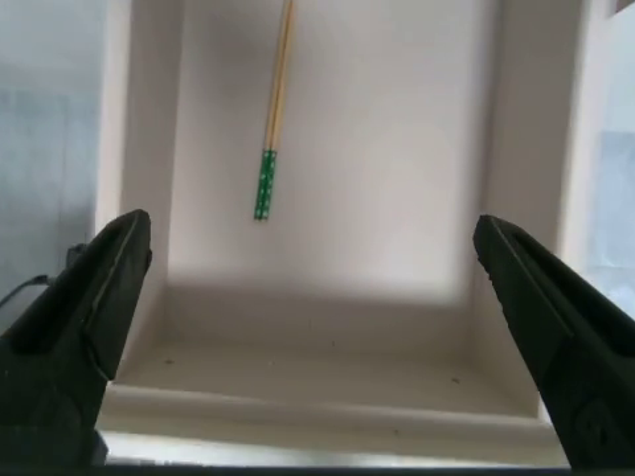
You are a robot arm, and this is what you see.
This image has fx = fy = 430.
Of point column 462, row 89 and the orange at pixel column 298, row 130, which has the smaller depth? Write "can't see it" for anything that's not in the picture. can't see it
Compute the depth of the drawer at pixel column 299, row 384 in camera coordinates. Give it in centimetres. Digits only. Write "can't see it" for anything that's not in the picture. 33.8
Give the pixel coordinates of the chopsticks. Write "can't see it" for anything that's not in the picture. column 274, row 119
